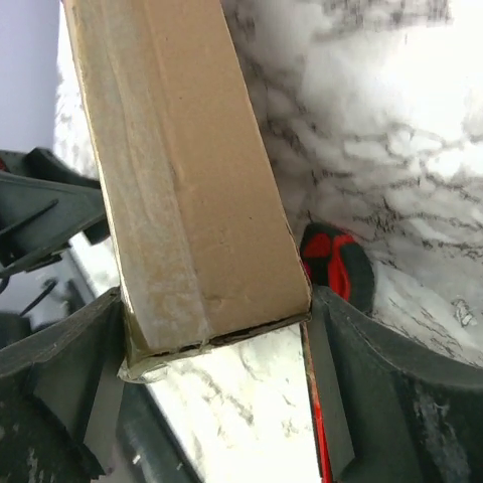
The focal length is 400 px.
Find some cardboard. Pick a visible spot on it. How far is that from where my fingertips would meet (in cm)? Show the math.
Where the fingertips would meet: pixel (223, 296), depth: about 14.9 cm
Cardboard: pixel (211, 272), depth: about 12.6 cm
Ahead = object depth - fingertip depth = 12.6 - 14.9 = -2.3 cm
Right of the fingertips: about -0.3 cm
Down from the fingertips: about -1.1 cm
Total distance = sqrt(ahead^2 + right^2 + down^2) = sqrt((-2.3)^2 + (-0.3)^2 + (-1.1)^2) = 2.6 cm
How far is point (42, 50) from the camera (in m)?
0.593
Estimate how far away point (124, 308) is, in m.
0.125
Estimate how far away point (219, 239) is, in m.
0.130
